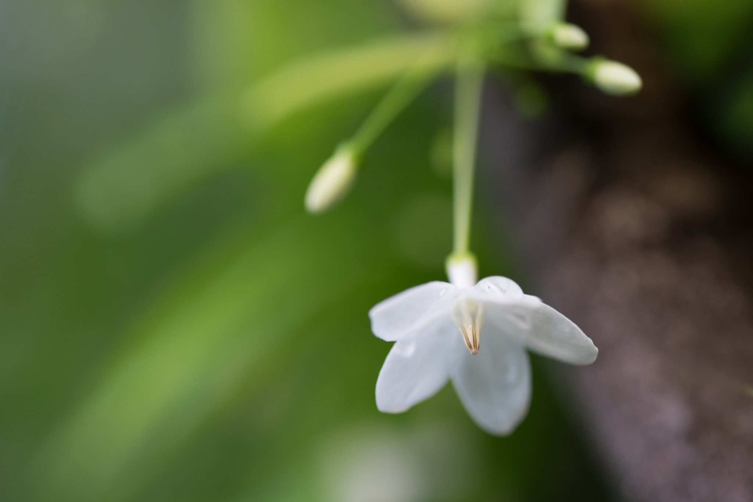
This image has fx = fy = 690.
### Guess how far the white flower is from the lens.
~5.5 cm.

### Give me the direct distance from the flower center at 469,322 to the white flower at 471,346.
~0.2 cm.

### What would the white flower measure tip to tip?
~1.7 cm.

